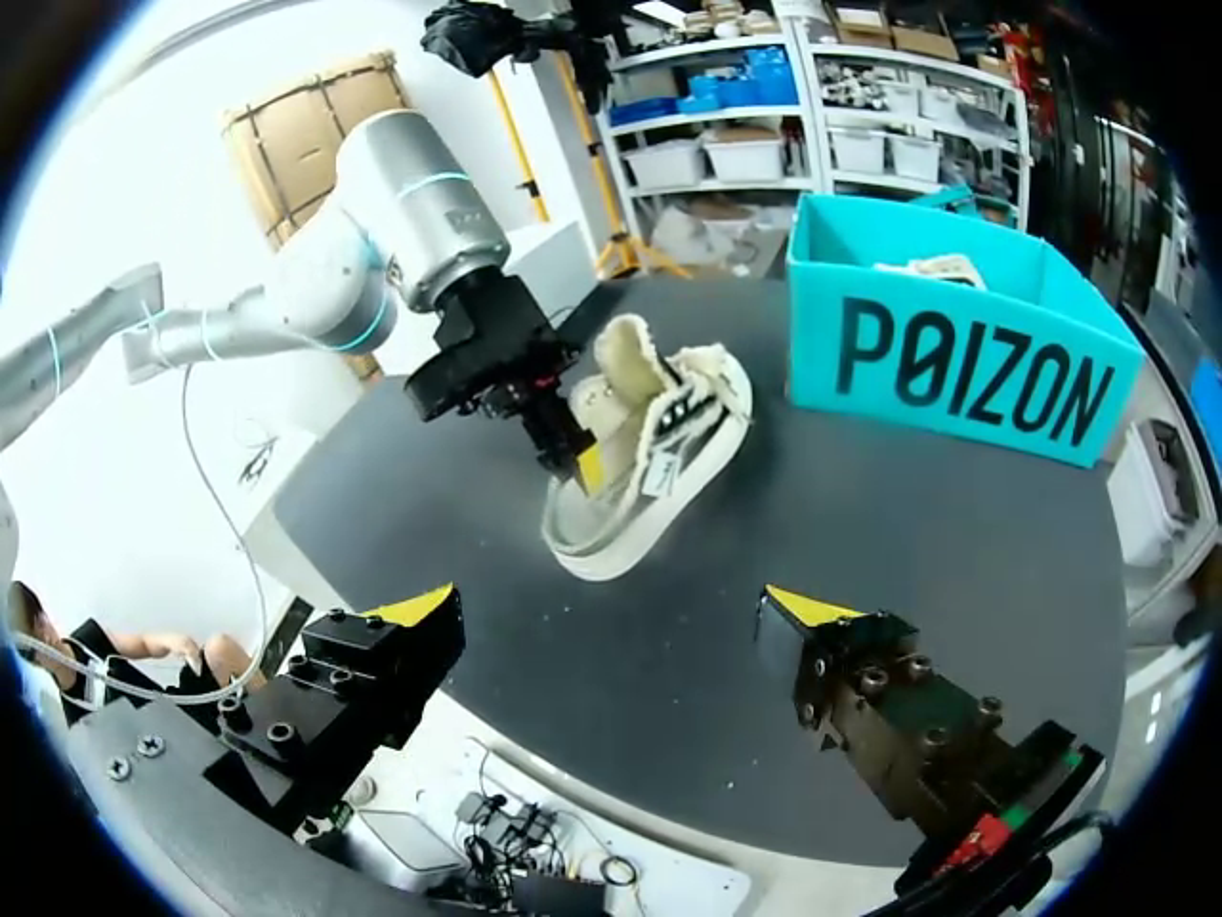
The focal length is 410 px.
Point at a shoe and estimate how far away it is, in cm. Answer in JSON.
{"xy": [669, 421], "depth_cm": 30.5}
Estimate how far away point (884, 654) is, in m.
0.064
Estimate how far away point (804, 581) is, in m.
0.261
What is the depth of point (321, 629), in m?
0.064
